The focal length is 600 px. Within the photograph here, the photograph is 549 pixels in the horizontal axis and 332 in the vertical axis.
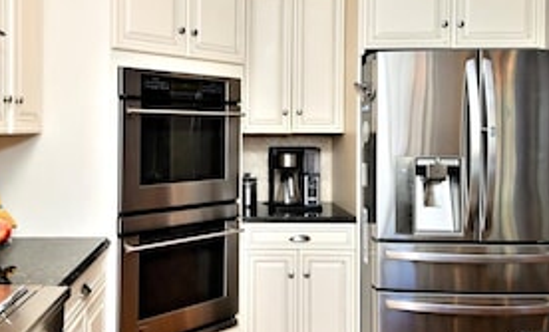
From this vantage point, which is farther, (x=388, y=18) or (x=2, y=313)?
(x=388, y=18)

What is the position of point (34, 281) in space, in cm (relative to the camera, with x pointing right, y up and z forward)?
(-71, -34, 172)

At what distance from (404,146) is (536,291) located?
896mm

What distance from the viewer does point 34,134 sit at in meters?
2.33

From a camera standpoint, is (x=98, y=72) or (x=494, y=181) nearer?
(x=98, y=72)

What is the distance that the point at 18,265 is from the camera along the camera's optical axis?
190 centimetres

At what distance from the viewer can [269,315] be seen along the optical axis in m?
3.21

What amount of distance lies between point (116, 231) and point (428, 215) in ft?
4.82

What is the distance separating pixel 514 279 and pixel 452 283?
0.91 feet

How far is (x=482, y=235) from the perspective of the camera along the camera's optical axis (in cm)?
300

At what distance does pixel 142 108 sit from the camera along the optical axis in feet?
8.10

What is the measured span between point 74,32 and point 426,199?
1776mm

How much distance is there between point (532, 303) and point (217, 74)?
1.80m

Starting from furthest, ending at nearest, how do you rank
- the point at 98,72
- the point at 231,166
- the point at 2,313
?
the point at 231,166 → the point at 98,72 → the point at 2,313

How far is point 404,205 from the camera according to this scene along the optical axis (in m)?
2.98

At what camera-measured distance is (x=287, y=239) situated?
126 inches

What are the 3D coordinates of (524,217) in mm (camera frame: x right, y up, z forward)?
(1112, -229, 3027)

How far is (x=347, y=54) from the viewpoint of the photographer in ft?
11.1

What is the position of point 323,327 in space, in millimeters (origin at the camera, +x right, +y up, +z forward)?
(229, -829, 3263)

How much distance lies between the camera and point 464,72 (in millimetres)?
2949

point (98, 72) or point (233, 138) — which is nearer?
point (98, 72)

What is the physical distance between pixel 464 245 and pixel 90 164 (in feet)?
5.77

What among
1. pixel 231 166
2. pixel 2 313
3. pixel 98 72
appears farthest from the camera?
pixel 231 166
